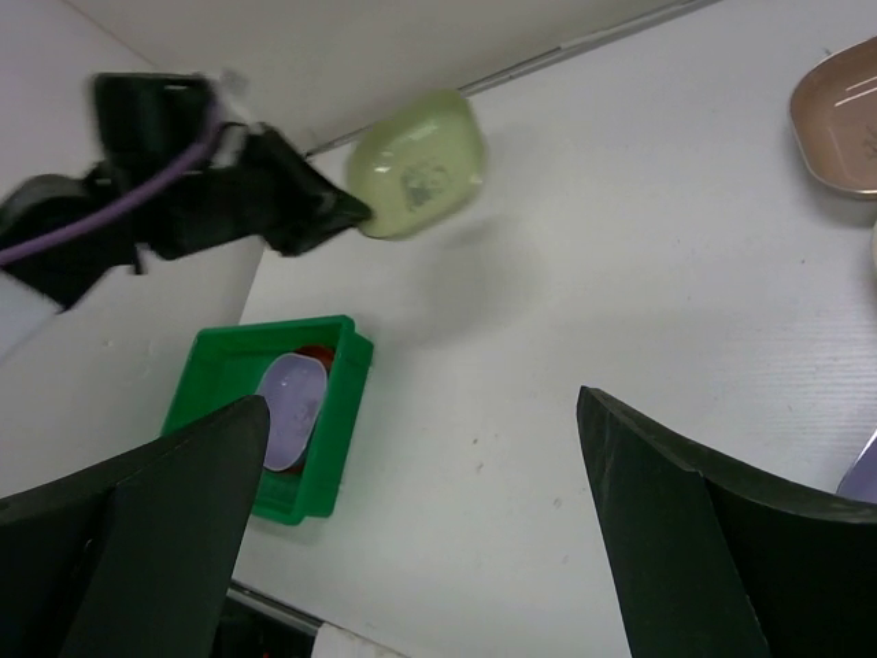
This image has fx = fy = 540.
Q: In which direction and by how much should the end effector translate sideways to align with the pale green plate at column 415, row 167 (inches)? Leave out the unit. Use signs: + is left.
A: 0.7
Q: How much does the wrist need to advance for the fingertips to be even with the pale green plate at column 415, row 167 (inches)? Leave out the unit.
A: 15.1
